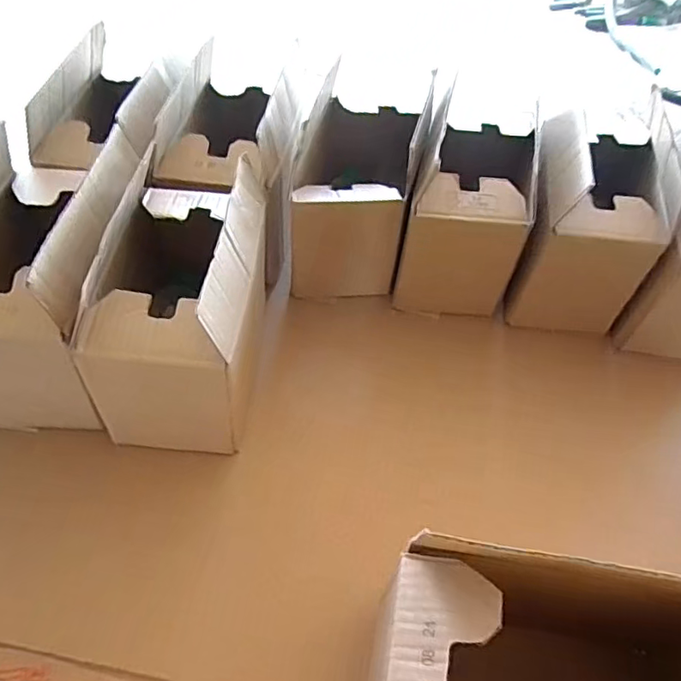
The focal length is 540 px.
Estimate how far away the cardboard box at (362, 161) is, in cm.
70.7
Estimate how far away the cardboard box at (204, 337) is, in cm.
56.0
